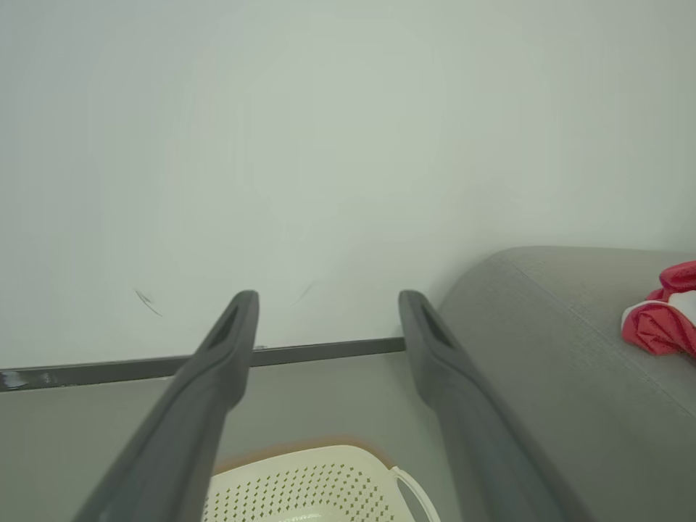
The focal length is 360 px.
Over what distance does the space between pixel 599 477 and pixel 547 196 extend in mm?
454

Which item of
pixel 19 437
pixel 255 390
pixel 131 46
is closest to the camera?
pixel 131 46

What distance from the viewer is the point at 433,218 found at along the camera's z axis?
1.972ft

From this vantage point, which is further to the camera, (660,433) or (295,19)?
(660,433)

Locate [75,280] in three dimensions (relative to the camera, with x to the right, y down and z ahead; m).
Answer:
(-0.352, 0.025, 0.439)

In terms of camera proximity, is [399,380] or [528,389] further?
[399,380]

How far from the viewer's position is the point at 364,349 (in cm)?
75.3

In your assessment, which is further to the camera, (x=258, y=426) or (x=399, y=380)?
(x=399, y=380)

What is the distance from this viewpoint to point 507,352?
57.0 cm

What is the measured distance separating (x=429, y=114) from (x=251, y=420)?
527mm

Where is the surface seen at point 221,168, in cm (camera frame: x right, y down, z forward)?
(-15.3, -11.2, 41.9)

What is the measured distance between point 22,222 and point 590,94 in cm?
80.4

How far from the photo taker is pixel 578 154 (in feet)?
2.064

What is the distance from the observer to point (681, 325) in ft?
1.385

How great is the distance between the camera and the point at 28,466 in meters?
0.413

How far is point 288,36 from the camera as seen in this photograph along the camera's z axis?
14.11 inches

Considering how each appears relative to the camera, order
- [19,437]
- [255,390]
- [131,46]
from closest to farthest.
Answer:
[131,46], [19,437], [255,390]

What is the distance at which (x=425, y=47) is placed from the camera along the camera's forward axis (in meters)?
0.418

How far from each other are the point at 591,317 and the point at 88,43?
66.9 cm

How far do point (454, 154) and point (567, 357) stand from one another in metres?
0.328

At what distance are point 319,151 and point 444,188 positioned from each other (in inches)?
8.81

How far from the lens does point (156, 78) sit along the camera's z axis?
0.338 m

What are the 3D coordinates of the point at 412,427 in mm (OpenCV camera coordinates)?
(114, 297, 644)
